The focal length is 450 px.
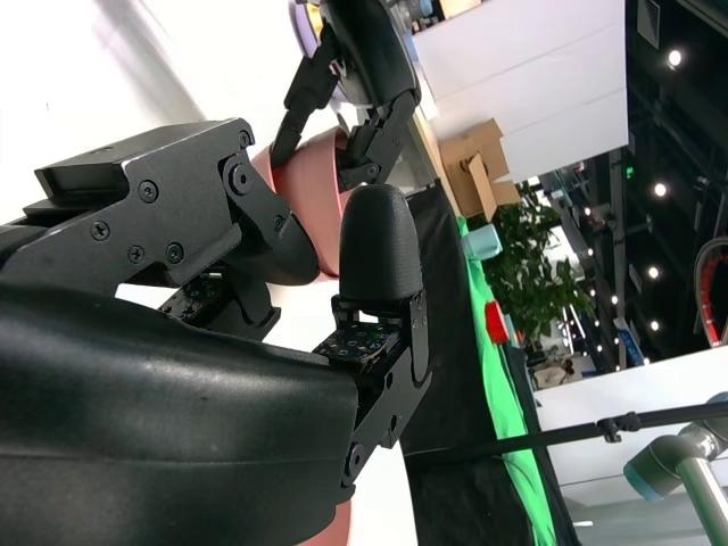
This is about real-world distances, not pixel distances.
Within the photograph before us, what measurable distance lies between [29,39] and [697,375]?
9.057ft

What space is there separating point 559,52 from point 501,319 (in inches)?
62.27

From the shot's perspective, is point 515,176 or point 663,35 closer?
point 515,176

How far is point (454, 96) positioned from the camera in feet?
7.06

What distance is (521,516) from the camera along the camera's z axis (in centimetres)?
76.8

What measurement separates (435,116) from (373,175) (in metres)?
2.00

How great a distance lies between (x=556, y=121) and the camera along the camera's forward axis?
7.457 feet

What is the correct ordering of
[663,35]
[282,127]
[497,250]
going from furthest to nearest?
1. [663,35]
2. [497,250]
3. [282,127]

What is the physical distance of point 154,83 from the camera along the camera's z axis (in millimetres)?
313

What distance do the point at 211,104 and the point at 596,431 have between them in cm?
85.8

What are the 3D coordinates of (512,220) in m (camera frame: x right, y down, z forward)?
(1.273, -0.491, 3.923)

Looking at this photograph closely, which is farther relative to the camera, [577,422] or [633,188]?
[633,188]

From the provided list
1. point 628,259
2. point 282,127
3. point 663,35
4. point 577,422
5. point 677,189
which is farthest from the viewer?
point 628,259

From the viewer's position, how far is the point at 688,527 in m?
1.70

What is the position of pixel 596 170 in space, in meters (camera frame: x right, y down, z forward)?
(2.165, -1.001, 4.199)

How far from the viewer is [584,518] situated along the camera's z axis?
1.77 m

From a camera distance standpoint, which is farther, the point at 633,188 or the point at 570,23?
the point at 633,188

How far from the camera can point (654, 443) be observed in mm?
1514

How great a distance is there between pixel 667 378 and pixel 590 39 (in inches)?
66.91

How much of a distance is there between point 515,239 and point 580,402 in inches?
73.77

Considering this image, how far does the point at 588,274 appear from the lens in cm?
430.3

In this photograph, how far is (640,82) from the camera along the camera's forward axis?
3614 millimetres

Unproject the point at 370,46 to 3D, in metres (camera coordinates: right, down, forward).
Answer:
(0.002, -0.155, 0.300)
